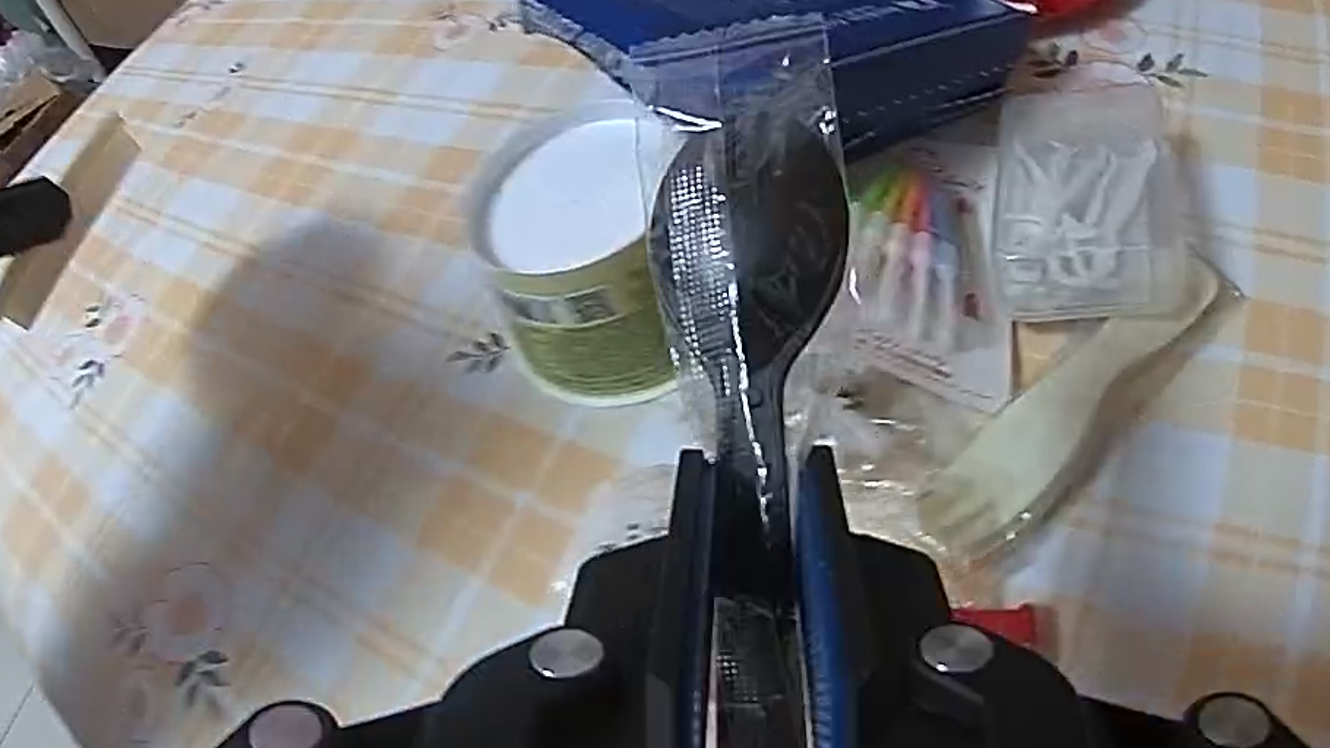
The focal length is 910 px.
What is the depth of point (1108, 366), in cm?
22.2
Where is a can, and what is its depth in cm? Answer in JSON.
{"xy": [558, 215], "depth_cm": 25.3}
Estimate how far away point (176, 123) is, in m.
0.460
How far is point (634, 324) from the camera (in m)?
0.248
